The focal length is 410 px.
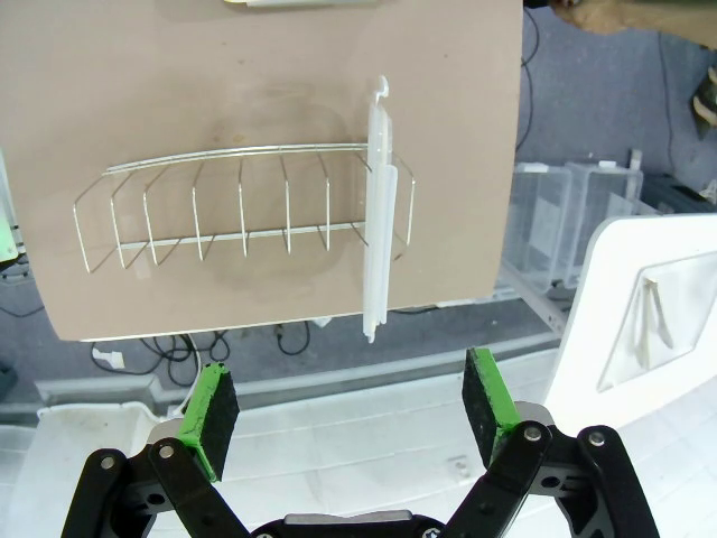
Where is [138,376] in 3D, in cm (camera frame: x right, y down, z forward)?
(-94.2, 43.1, 152.7)

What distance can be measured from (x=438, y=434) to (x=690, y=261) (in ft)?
3.745

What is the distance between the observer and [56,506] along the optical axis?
1.010m

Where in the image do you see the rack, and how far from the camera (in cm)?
(241, 207), 40.7 cm

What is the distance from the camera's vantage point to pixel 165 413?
5.046 ft

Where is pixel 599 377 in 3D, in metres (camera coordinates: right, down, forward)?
(0.499, 0.211, 0.721)

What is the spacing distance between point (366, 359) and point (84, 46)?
63.05 inches

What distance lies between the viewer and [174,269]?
427 mm

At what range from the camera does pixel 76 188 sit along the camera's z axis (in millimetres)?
358

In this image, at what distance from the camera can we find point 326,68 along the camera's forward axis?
1.202 feet

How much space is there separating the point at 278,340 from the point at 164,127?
4.318 feet

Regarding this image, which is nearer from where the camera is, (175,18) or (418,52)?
(175,18)

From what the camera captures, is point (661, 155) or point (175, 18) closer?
point (175, 18)

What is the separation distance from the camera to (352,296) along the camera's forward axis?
1.616 feet

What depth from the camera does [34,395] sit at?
1.442 m

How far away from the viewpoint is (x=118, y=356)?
146.3cm

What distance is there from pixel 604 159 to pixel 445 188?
1496 mm

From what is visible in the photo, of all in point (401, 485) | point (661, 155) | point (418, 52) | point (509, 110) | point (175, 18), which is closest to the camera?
point (175, 18)
